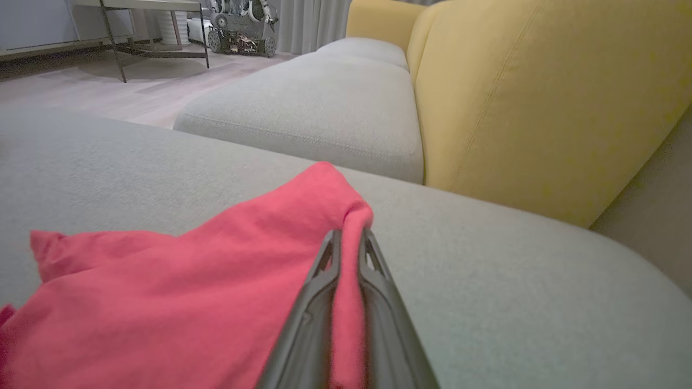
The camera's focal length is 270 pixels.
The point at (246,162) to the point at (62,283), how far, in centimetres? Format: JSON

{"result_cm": 24.2}

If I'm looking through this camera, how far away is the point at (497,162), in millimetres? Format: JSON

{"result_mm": 443}

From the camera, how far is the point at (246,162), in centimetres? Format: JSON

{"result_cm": 34.2}

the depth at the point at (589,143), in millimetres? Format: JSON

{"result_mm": 394}

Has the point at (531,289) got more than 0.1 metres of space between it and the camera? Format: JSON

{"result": true}

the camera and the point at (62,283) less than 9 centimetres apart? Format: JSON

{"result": false}

